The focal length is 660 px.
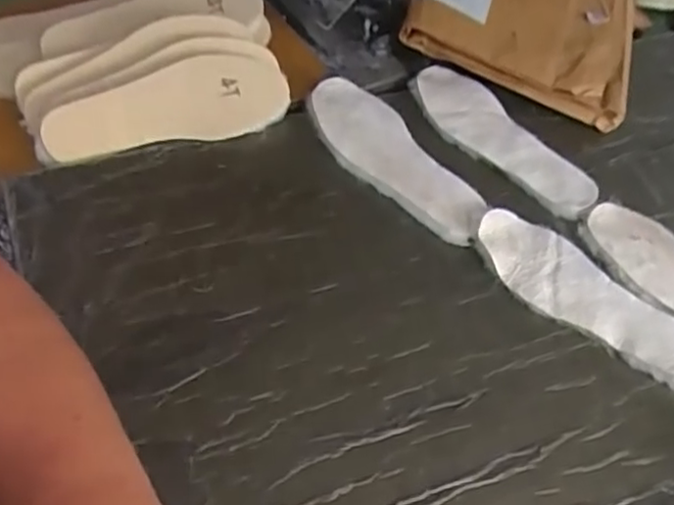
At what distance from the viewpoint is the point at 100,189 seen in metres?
0.685

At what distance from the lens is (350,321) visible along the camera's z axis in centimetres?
62.6

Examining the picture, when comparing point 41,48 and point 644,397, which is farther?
point 41,48

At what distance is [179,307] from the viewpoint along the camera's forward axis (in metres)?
0.621

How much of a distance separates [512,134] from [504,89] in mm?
77

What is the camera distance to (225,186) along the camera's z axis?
709 mm

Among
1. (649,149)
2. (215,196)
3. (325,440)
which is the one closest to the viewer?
(325,440)

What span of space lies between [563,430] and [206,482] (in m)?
0.310

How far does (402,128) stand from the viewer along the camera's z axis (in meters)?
0.769

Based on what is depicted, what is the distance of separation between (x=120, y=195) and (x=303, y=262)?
203 millimetres

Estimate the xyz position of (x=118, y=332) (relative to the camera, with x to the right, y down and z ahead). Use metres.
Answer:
(-0.196, 0.072, 0.600)

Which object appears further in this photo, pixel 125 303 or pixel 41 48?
pixel 41 48

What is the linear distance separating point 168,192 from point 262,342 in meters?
0.202

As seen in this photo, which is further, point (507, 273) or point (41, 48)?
point (41, 48)

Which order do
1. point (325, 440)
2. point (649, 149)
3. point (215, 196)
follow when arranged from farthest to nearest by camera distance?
point (649, 149) > point (215, 196) > point (325, 440)

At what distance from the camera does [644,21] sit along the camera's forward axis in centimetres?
99.4

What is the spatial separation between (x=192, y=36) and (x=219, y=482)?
47.8 cm

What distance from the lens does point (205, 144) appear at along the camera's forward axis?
73.6cm

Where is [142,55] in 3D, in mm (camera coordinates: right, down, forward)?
(-217, -220, 750)

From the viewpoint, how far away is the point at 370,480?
0.542 metres

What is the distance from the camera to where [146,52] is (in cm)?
75.1

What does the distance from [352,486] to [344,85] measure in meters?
0.478

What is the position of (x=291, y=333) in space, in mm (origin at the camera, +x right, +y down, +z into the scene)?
(-42, 75, 615)
